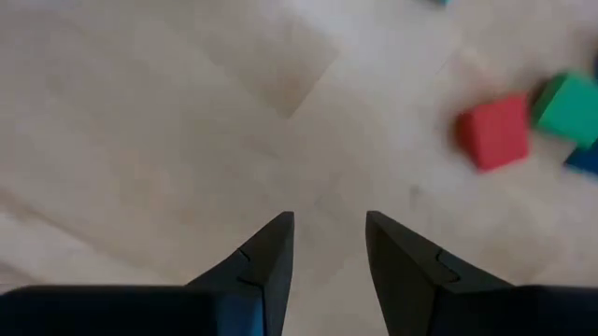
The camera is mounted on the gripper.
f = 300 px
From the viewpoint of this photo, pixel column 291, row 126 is 17.8 cm away.
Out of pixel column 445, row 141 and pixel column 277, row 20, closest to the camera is pixel column 277, row 20.
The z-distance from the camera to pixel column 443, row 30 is 16.4 cm.
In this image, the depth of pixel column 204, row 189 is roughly 18.9 cm.
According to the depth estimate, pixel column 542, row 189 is 19.9 cm from the camera.
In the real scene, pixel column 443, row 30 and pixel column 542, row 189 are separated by 12.6 cm, point to point.
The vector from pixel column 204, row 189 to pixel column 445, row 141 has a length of 15.2 cm.
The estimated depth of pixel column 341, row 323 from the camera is 23.0 cm.
